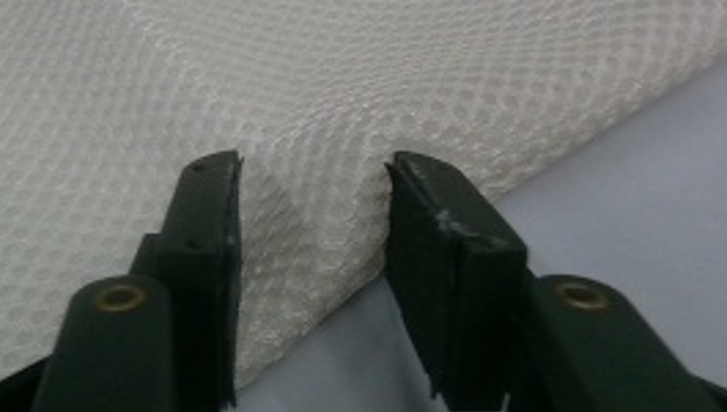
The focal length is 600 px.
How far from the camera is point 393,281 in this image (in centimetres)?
9.2

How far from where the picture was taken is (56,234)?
0.299 feet

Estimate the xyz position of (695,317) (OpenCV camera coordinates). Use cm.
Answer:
(5.7, 1.9, 11.3)

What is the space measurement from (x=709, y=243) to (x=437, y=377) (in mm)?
70

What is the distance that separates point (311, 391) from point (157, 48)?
0.228 feet

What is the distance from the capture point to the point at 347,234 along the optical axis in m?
0.092

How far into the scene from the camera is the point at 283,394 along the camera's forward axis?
0.097 meters

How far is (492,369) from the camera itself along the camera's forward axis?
76 mm

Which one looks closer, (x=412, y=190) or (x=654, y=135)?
(x=412, y=190)

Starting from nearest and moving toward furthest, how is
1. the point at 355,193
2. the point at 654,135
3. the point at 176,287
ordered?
the point at 176,287 < the point at 355,193 < the point at 654,135

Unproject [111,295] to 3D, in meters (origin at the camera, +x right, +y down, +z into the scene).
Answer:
(-0.029, 0.010, 0.065)

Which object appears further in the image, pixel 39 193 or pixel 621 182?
pixel 621 182

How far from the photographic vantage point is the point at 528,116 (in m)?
0.104

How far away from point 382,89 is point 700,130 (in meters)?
0.069

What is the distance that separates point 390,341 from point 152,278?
0.042 meters

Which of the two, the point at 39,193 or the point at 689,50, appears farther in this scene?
the point at 689,50

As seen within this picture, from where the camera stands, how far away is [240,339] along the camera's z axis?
0.280 ft

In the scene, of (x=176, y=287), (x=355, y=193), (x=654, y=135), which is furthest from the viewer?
(x=654, y=135)

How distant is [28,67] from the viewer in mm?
112

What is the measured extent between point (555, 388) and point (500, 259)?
0.015m

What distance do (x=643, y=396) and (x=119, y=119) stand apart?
3.48 inches

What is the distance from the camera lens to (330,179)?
0.307ft

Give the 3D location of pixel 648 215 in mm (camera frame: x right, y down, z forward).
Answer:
(53, 2, 121)
